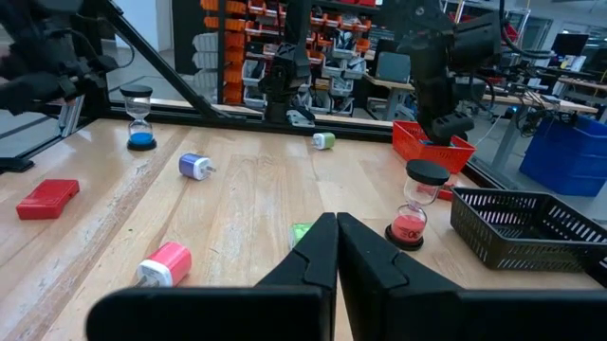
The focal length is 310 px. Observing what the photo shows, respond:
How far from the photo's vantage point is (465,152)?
21.69 inches

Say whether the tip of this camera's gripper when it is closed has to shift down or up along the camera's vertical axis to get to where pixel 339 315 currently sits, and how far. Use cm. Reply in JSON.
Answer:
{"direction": "down", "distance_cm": 10.6}

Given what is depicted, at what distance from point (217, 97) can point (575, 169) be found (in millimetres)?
2793

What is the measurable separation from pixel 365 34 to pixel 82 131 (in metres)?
1.85

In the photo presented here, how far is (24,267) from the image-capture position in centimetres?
26.6

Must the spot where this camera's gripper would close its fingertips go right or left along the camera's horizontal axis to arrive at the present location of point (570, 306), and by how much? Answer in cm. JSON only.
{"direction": "right", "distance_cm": 2.0}

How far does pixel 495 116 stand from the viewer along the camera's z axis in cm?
368.2

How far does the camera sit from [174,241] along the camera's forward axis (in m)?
0.32

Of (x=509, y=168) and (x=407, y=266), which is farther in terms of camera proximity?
(x=509, y=168)

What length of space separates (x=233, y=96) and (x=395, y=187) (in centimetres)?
210.6

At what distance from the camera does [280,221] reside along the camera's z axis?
0.38 metres

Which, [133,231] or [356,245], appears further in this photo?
[133,231]

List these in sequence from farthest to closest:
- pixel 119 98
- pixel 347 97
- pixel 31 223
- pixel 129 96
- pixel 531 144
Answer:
pixel 531 144 > pixel 347 97 > pixel 119 98 > pixel 129 96 > pixel 31 223

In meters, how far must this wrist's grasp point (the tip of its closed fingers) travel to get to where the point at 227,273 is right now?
0.22

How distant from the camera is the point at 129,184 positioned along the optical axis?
40.8cm

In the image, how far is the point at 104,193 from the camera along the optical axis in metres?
0.38

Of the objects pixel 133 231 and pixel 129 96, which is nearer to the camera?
pixel 133 231

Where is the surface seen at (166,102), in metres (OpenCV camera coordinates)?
(-0.308, -0.153, 0.680)

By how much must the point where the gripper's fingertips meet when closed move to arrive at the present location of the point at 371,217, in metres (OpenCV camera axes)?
(0.078, 0.043, 0.303)

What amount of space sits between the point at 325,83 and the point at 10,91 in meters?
1.95

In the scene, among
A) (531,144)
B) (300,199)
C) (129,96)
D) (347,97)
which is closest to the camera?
(300,199)

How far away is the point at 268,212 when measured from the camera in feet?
1.28

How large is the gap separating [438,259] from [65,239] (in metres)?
0.40

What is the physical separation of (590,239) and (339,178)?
1.057ft

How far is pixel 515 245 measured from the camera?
1.042 ft

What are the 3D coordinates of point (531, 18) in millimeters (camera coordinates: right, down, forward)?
(2956, -2001, 3970)

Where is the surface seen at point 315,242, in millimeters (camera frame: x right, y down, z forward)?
(3, 18, 80)
